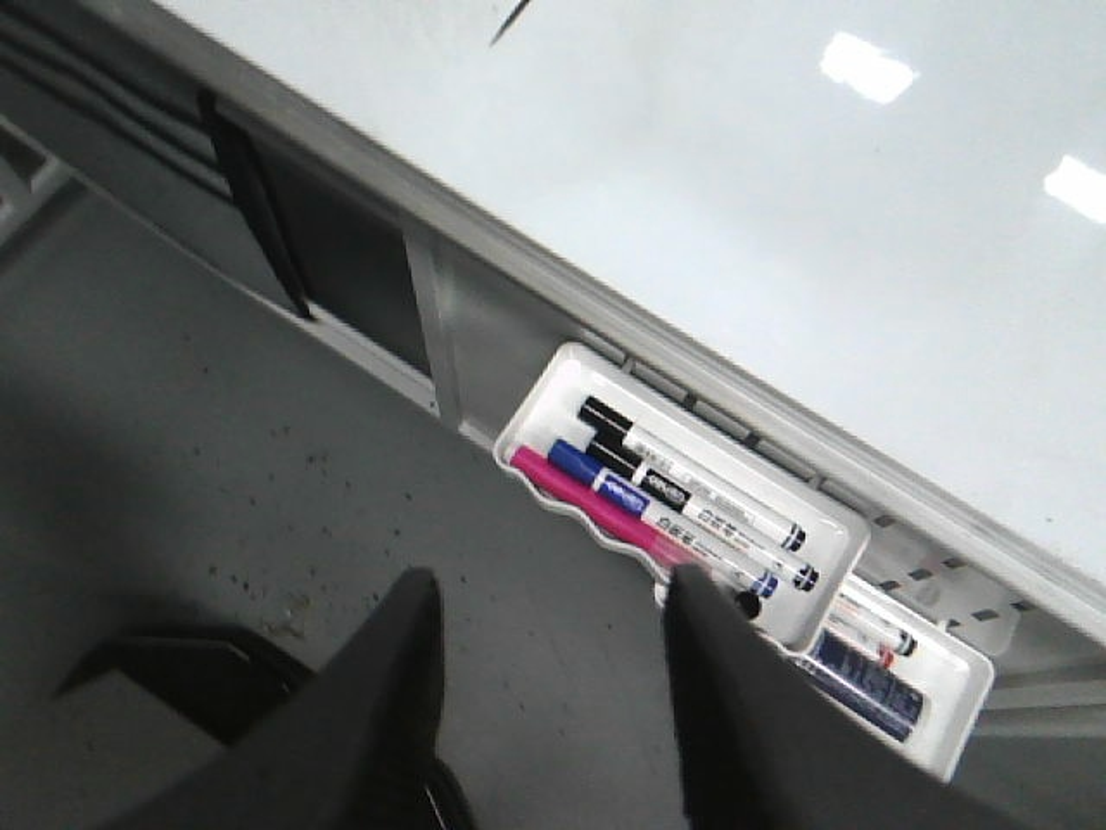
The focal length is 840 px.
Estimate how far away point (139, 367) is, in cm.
122.4
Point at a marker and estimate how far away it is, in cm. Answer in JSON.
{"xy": [750, 510], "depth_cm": 47.2}
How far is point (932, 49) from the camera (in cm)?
26.8
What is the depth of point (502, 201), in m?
0.35
